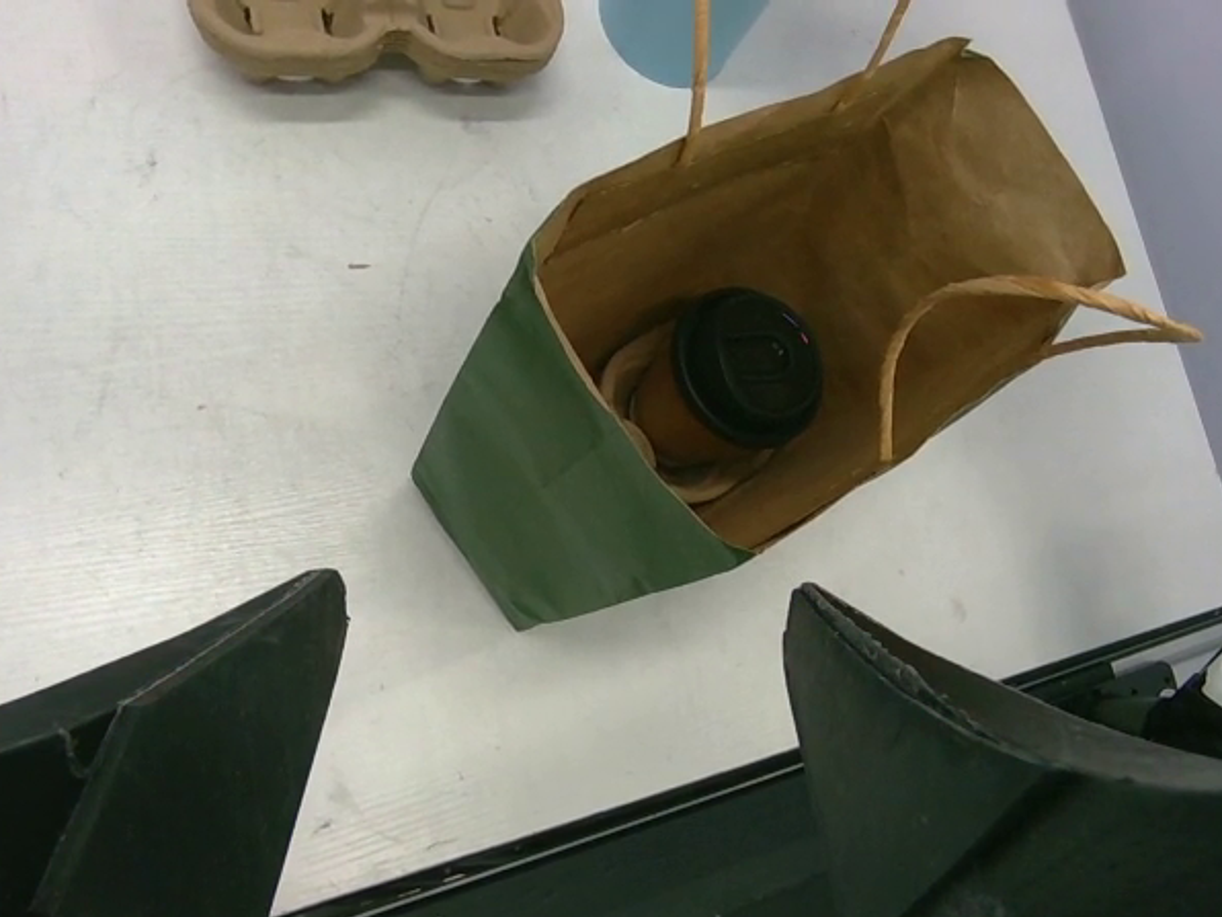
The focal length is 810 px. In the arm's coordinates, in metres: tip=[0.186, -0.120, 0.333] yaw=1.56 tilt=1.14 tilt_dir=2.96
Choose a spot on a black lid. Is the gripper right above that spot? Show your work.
Black lid: at (745, 349)
Where the gripper would land: (381, 654)
Error right in the image ≈ 0.153 m
Error up in the image ≈ 0.150 m
Image right, in the arm's axes = (cos(yaw), sin(yaw)) = (cos(1.56), sin(1.56)) = (0.011, 1.000)
Image up, in the arm's axes = (-sin(yaw), cos(yaw)) = (-1.000, 0.011)
Move = error right · image right + error up · image up = 0.153 · (0.011, 1.000) + 0.150 · (-1.000, 0.011) = (-0.148, 0.155) m
Target = tip + move = (0.186, -0.120) + (-0.148, 0.155) = (0.038, 0.035) m
Distance to move = √((-0.148)² + 0.155²) = 0.214 m
Lined up (within 0.02 m)? 0.214 ≥ 0.02, so no
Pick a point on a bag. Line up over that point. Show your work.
Bag: at (901, 200)
Where the gripper would land: (381, 654)
Error right in the image ≈ 0.185 m
Error up in the image ≈ 0.193 m
Image right, in the arm's axes = (cos(yaw), sin(yaw)) = (cos(1.56), sin(1.56)) = (0.011, 1.000)
Image up, in the arm's axes = (-sin(yaw), cos(yaw)) = (-1.000, 0.011)
Move = error right · image right + error up · image up = 0.185 · (0.011, 1.000) + 0.193 · (-1.000, 0.011) = (-0.191, 0.187) m
Target = tip + move = (0.186, -0.120) + (-0.191, 0.187) = (-0.005, 0.067) m
Distance to move = √((-0.191)² + 0.187²) = 0.267 m
Already lined up (within 0.02 m)? 0.267 ≥ 0.02, so no
